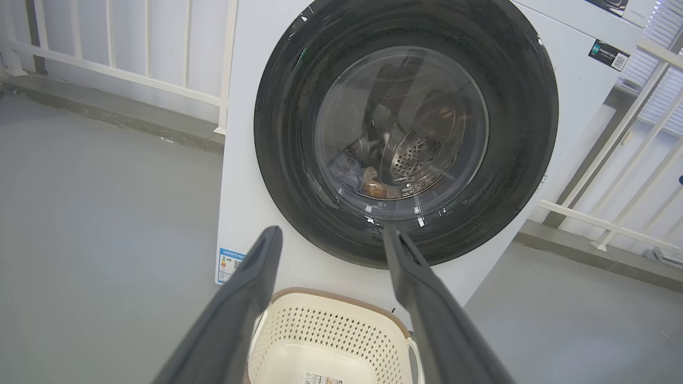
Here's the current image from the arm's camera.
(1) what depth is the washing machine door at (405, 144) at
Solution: About 17.8 inches
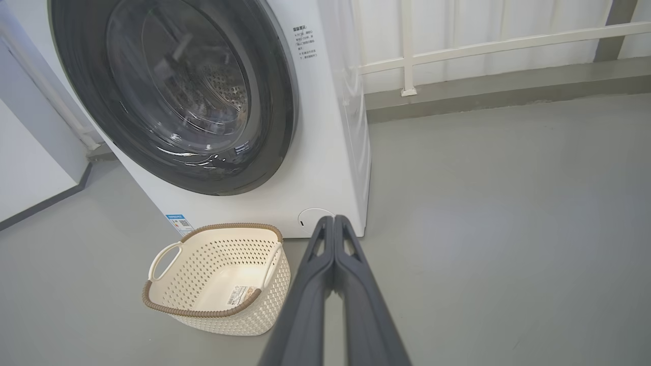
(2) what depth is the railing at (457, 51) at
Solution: About 38.5 inches
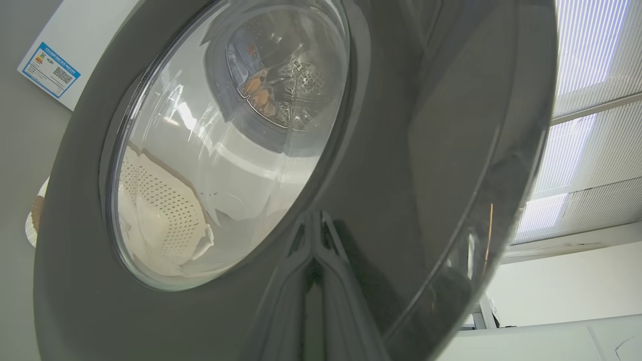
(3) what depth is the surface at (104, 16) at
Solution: About 12.2 inches
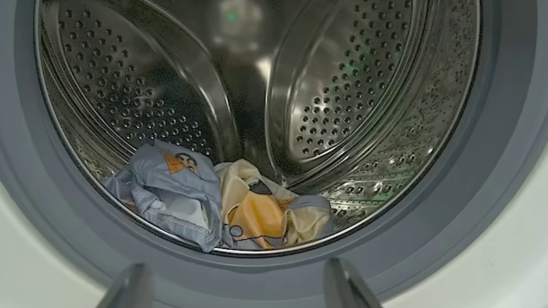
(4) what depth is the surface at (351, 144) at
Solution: About 21.8 inches
